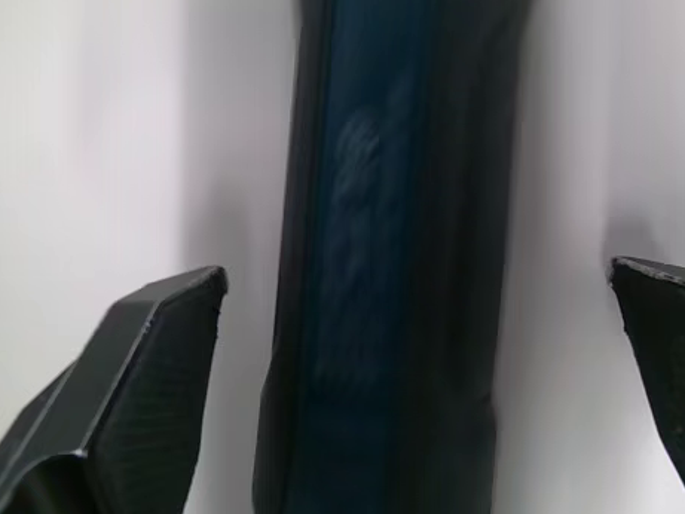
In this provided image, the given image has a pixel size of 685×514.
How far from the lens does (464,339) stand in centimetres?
8.1

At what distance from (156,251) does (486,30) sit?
7.4cm

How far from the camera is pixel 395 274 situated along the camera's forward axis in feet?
0.263

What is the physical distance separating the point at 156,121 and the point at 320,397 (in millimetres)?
65

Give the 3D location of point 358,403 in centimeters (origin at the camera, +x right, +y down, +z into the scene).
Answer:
(0.2, 1.9, 7.8)

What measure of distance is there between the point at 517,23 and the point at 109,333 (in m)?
0.068

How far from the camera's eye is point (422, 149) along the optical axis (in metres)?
0.078

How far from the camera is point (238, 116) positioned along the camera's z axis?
0.109m

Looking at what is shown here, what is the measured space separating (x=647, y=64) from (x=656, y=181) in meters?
0.021

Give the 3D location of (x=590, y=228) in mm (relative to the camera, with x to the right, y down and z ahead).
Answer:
(44, -5, 101)

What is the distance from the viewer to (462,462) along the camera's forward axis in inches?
3.32

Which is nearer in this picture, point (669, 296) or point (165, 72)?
point (669, 296)

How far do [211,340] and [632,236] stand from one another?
7.4 cm

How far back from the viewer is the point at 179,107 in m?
0.112

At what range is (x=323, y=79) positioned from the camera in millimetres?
81

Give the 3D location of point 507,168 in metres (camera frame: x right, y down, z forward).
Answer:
(0.024, -0.013, 0.082)

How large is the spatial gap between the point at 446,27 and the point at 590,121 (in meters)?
0.038

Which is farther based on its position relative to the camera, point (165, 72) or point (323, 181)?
point (165, 72)

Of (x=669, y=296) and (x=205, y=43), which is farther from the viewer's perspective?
(x=205, y=43)

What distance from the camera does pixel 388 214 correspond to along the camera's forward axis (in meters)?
0.079

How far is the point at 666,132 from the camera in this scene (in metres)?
0.097
